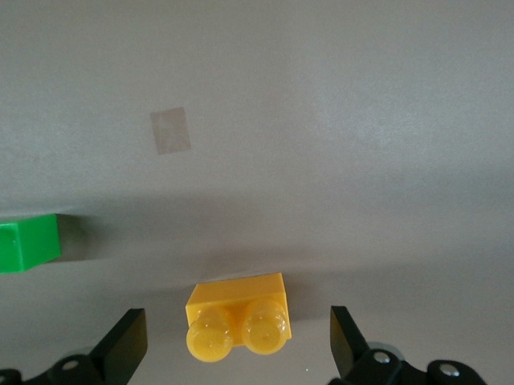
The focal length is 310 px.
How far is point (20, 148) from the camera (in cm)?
21.3
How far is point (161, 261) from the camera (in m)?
0.222
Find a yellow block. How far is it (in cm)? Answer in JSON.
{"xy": [238, 312], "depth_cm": 19.1}
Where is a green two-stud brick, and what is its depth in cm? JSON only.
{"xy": [29, 241], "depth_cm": 19.1}
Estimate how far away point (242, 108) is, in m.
0.214
